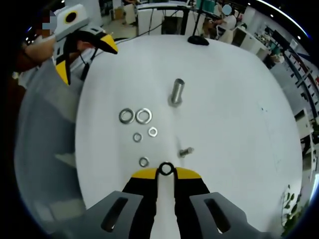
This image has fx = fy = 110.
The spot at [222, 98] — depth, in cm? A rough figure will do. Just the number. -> 25
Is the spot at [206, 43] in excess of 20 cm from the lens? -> yes
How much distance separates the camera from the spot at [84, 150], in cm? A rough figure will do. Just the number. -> 18
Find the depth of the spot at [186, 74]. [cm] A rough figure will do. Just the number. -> 27
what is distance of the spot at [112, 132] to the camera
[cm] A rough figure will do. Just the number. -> 20
